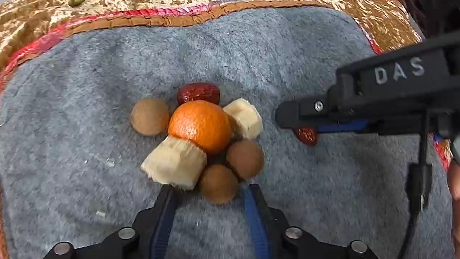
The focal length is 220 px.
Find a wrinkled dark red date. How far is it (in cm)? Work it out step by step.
Position in the image: (199, 91)
Opposite edges: (177, 93), (219, 93)
Apparent size = 219 - 177 = 42 px
True size ≈ 2.7 cm
Distance from the camera = focal length × true size / apparent size = 220 × 2.7 / 42 = 14.1 cm
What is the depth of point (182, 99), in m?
0.136
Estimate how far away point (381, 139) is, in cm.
16.2
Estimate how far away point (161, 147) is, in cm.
11.2
